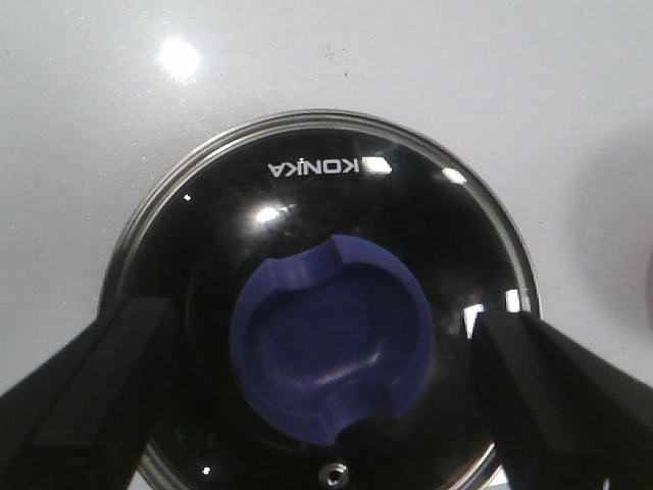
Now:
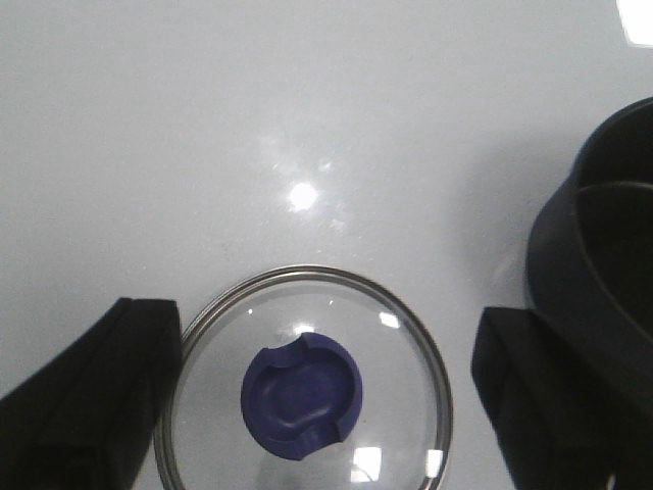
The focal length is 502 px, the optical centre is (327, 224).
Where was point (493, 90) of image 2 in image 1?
[125, 68]
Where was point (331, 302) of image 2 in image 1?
out of view
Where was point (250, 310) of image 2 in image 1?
out of view
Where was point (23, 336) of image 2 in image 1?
out of view
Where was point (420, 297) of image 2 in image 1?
hidden
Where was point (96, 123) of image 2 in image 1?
out of view
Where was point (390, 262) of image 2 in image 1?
[13, 361]
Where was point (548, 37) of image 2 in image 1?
out of view
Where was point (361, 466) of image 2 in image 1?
out of view
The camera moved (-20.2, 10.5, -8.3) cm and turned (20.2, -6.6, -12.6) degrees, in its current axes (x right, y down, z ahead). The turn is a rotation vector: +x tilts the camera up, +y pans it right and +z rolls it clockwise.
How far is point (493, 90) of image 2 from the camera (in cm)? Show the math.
In image 1: (125, 68)
Lens distortion: small
Corrected for the turn = (125, 68) rotated by (-20.2, 6.6, 12.6) degrees = (215, 220)
Parallax in x = 215 − 493 = -278 px
Pixels from centre = 215 − 327 = -112 px
Depth = (focal length × move right − pixels from centre × move ahead) ÷ parallax = (502 × (-20.2) − (-112) × (-8.3)) ÷ (-278) = (-10140.4 − 929.6) ÷ (-278) = -11070 ÷ (-278) = 39.8 cm
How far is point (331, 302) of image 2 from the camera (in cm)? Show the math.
In image 1: out of view, so can't triangulate
Estimated depth ≈ 32.4 cm
